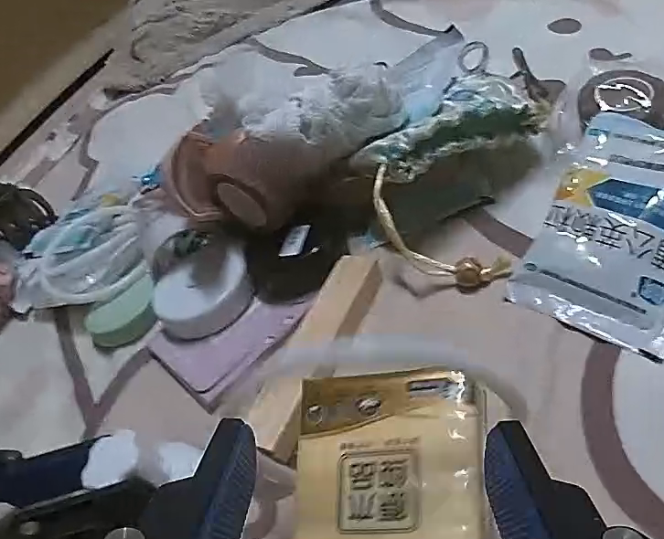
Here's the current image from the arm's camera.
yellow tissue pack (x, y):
<394, 520>
